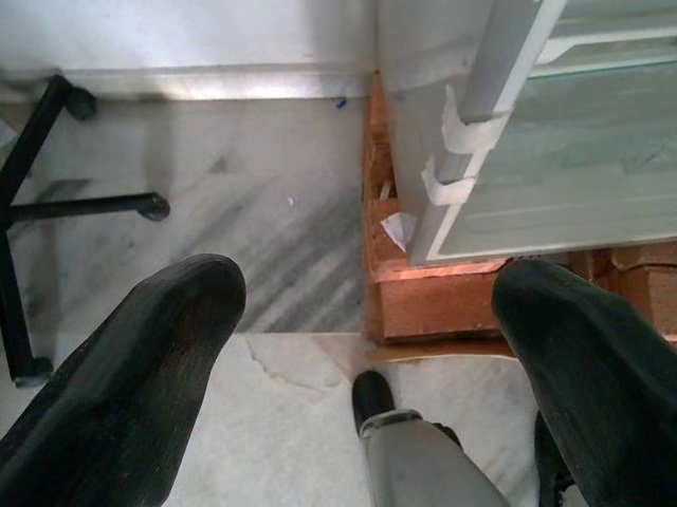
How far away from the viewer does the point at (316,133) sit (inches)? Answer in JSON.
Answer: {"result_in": 32.7}
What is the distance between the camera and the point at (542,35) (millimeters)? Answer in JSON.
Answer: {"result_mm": 175}
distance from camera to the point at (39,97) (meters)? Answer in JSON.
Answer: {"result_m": 0.850}
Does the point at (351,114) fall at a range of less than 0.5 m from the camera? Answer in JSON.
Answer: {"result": false}
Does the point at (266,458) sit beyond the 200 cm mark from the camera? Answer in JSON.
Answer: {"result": false}
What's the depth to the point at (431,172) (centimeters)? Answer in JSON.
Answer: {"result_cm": 32.2}
